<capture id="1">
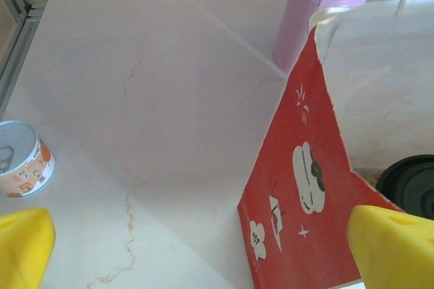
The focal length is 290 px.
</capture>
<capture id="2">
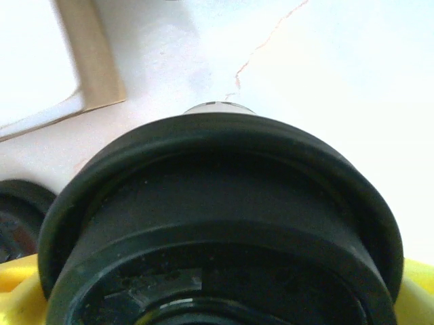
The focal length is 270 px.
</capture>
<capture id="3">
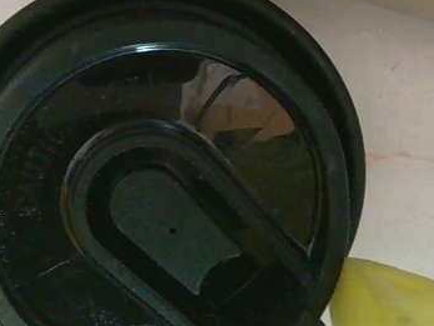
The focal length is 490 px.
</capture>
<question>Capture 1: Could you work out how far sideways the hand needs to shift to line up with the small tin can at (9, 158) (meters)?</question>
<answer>left 0.212</answer>
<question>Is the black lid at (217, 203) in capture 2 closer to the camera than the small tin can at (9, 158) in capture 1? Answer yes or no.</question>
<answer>Yes</answer>
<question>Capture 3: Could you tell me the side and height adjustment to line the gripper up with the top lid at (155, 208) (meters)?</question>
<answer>left 0.001, up 0.019</answer>
